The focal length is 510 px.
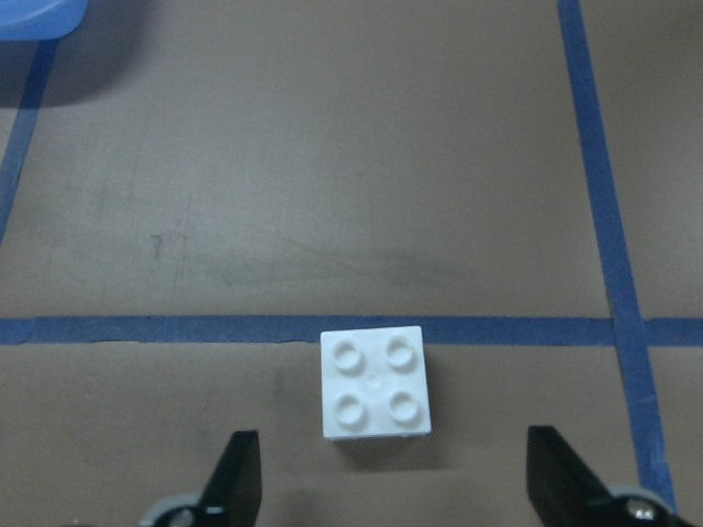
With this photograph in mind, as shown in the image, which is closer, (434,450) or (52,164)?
(434,450)

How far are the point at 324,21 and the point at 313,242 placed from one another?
110mm

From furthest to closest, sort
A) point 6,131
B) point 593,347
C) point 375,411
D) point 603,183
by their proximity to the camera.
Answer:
point 6,131, point 603,183, point 593,347, point 375,411

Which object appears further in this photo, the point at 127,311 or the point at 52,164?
the point at 52,164

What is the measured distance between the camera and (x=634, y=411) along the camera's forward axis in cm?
16.5

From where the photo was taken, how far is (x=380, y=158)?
0.205 meters

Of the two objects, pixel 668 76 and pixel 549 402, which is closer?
pixel 549 402

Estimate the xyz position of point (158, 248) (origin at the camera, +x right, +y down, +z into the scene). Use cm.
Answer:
(-7.5, -0.6, 19.6)

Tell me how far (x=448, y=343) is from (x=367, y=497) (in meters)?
0.057

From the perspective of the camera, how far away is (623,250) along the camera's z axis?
0.185m

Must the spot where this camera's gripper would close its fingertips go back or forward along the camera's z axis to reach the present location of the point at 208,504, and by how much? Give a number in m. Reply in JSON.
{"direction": "back", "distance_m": 0.048}

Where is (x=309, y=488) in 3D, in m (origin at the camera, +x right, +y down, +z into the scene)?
(-0.014, 0.072, 0.163)

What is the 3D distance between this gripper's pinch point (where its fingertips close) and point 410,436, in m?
0.009

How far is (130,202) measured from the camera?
0.205 metres

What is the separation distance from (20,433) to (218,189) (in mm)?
111

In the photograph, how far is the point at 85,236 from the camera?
0.657 ft

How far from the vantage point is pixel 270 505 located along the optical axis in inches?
6.37

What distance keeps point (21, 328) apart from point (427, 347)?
0.149 metres

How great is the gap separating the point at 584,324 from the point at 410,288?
6.1 centimetres

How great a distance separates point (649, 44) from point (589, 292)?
0.390ft

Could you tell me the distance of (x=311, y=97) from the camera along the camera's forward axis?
0.218 m

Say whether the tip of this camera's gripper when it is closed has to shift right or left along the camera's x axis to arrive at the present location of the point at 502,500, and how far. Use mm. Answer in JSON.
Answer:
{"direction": "right", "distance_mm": 34}

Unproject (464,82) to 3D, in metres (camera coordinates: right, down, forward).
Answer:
(0.047, -0.076, 0.216)

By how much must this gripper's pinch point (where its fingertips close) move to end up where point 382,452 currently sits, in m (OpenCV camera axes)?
(-0.002, 0.004, 0.005)

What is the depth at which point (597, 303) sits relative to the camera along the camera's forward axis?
0.585 ft

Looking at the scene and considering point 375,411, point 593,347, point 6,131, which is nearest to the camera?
point 375,411

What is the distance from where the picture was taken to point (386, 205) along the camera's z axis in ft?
0.647
